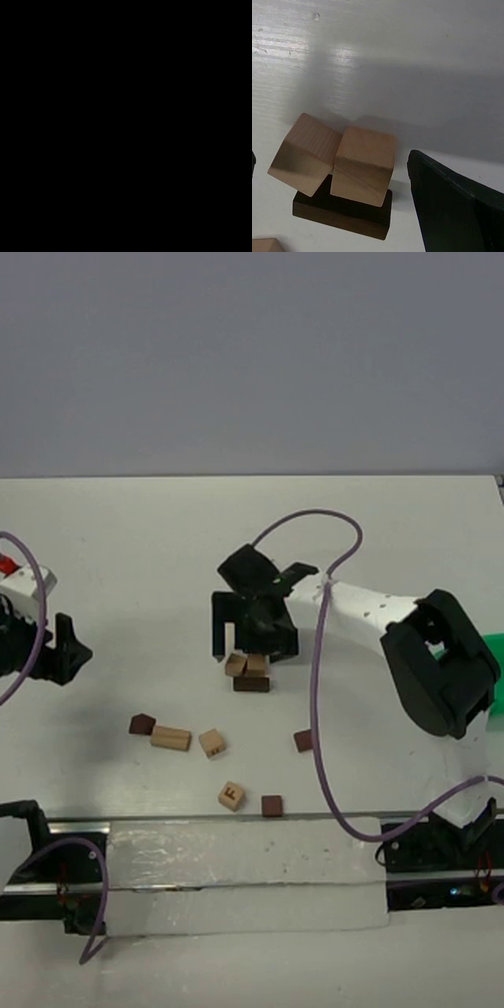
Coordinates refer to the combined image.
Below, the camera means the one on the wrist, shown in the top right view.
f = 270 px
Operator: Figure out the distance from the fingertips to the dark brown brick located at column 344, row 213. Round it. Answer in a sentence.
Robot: The dark brown brick located at column 344, row 213 lies roughly 4 centimeters from the fingertips.
